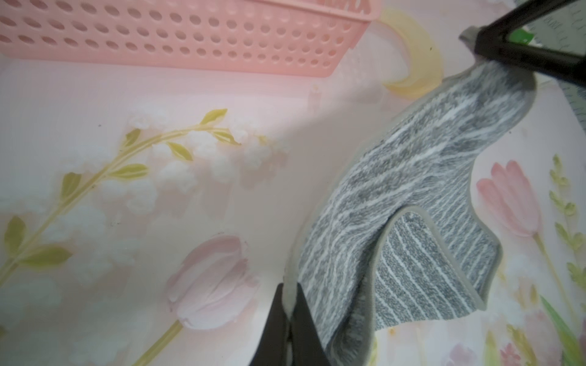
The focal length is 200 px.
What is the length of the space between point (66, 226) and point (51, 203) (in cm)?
2.2

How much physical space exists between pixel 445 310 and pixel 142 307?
263 mm

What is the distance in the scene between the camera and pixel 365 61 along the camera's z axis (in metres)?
0.278

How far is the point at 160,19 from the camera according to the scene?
16.6 centimetres

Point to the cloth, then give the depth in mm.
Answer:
(412, 189), 164 mm

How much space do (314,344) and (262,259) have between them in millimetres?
132

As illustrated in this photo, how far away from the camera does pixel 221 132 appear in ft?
0.684

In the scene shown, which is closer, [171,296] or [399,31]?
[171,296]

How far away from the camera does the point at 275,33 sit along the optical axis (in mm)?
188

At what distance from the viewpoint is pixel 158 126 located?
19.6cm

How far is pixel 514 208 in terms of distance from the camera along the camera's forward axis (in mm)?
274

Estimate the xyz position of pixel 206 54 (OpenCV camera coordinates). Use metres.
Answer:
(-0.082, -0.114, 0.202)

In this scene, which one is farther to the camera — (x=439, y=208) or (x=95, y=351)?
(x=439, y=208)

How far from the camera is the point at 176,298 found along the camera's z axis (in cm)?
16.6

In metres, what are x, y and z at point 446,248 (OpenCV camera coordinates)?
(0.149, 0.062, 0.195)

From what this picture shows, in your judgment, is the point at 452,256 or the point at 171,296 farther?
the point at 452,256

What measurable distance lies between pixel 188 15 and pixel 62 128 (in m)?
0.143

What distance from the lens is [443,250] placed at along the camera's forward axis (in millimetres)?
192
